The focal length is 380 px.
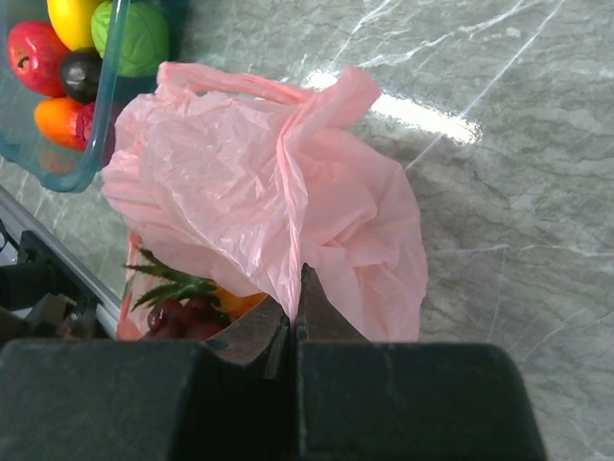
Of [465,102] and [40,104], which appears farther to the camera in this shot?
[40,104]

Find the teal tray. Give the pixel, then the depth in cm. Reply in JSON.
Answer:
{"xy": [107, 115], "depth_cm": 32.3}

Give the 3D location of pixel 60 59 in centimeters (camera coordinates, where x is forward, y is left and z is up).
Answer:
(40.6, 27.6, 18.5)

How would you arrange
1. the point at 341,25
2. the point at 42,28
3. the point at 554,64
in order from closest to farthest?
the point at 554,64 → the point at 341,25 → the point at 42,28

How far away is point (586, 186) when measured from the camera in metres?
0.22

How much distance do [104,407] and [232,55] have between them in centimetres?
36.8

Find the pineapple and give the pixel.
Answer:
[168, 279]

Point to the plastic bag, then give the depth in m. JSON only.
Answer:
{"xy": [240, 182], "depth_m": 0.152}

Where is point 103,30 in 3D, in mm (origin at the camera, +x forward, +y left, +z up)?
(332, 188, 176)

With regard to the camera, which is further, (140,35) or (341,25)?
(140,35)

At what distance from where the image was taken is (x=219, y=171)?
0.512 feet

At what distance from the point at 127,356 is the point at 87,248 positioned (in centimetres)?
54.4

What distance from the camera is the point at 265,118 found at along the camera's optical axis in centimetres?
15.8

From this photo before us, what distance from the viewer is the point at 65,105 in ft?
1.36

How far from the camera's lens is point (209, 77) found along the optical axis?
0.19 m

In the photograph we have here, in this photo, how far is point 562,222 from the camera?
8.95 inches

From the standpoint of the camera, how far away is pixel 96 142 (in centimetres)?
32.7

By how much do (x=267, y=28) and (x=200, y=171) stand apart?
0.23m

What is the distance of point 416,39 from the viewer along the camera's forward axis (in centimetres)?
26.4

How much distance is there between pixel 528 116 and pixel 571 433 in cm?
19.9
